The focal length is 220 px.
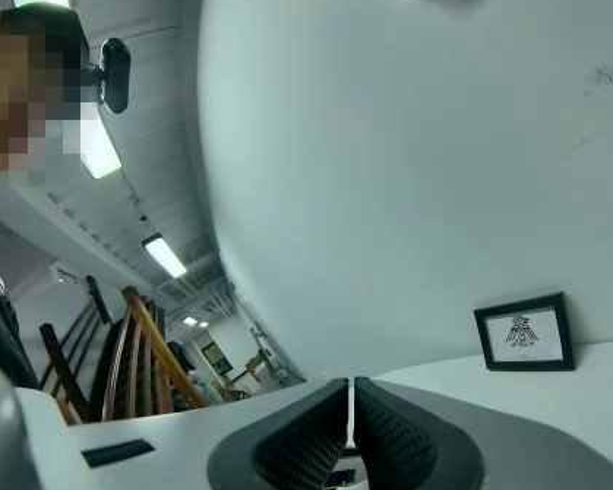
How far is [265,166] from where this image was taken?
73.9cm

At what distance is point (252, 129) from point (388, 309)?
0.693 meters

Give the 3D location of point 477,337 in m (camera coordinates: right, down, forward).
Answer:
(0.322, 0.172, 0.319)

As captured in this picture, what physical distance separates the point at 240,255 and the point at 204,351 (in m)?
3.301

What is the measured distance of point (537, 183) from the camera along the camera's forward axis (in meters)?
0.173

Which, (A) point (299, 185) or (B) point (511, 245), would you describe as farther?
(A) point (299, 185)

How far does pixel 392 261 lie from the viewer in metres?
0.443

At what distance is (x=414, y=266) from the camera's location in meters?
0.398

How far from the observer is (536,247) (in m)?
0.195

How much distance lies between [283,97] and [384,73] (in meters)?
0.292

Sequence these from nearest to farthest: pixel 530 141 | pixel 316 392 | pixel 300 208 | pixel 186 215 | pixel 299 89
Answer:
1. pixel 316 392
2. pixel 530 141
3. pixel 299 89
4. pixel 300 208
5. pixel 186 215

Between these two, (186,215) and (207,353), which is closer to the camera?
(186,215)

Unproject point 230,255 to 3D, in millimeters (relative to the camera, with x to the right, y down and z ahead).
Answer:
(-781, 96, 2277)

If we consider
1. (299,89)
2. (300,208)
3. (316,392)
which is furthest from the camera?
(300,208)

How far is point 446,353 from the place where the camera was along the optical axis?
40.5 centimetres

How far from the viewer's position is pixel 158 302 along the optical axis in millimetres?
3488

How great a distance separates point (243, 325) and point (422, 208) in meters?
4.450

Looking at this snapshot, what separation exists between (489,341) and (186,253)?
3.712 metres

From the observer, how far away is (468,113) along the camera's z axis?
21.2cm

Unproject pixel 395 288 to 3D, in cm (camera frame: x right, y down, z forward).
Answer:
(20.4, 10.0, 47.3)

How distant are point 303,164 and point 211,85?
2.207ft

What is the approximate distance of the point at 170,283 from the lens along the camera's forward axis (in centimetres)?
333.9
